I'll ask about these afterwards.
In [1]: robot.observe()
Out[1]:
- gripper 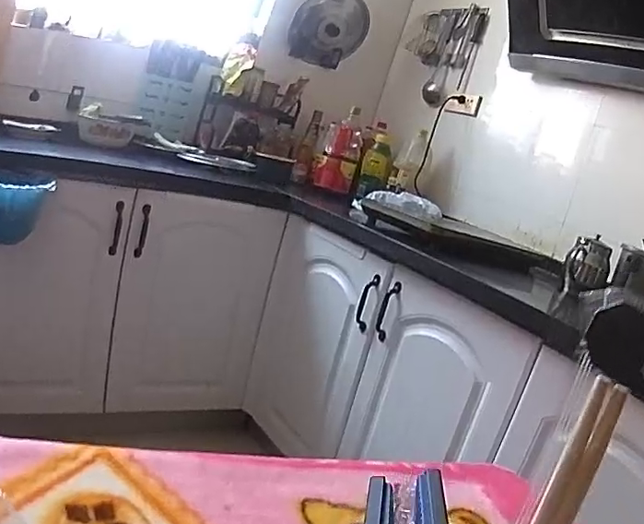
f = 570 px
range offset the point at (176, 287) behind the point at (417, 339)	1.1ft
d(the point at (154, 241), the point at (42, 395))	1.6ft
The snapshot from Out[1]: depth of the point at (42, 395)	4.2ft
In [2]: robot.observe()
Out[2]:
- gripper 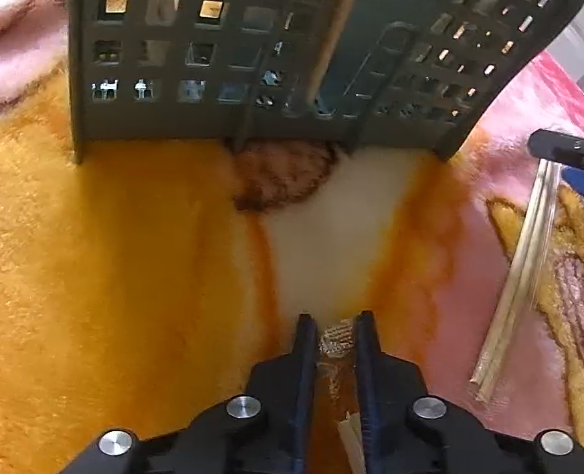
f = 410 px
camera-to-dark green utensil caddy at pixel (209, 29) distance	0.3ft
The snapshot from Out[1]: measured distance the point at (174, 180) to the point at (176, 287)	0.9ft
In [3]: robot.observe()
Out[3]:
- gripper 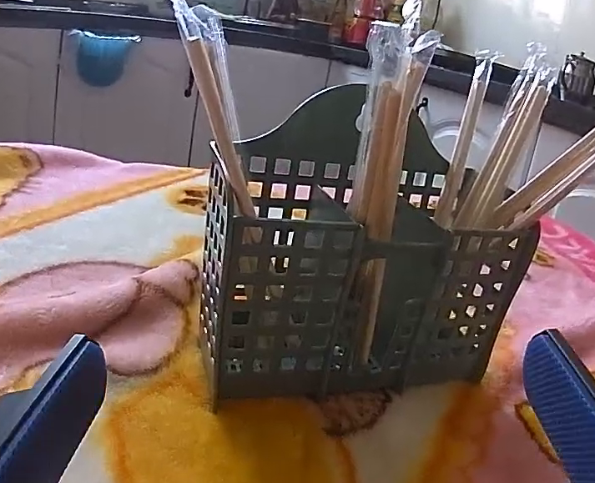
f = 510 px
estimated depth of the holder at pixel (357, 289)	0.8ft
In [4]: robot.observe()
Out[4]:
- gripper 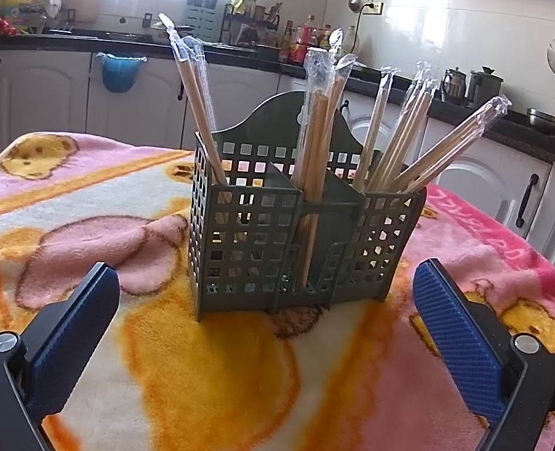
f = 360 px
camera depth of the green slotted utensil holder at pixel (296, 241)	0.8ft
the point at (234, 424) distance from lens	0.6ft
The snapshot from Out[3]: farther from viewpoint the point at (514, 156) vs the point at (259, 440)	the point at (514, 156)
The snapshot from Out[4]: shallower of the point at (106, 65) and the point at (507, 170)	the point at (507, 170)
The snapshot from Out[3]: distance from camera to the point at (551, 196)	0.8ft
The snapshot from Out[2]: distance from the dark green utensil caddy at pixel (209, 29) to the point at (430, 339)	0.4ft
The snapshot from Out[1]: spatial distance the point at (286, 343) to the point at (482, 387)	2.1ft
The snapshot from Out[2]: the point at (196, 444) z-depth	0.2ft
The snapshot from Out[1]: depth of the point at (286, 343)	4.8ft
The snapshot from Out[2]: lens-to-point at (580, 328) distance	0.5ft
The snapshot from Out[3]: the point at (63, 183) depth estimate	1.6ft
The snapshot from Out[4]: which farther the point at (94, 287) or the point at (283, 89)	the point at (283, 89)
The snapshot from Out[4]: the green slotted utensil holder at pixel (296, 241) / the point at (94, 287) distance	0.6ft
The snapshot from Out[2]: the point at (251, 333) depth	0.4ft
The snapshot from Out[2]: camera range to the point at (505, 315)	0.5ft
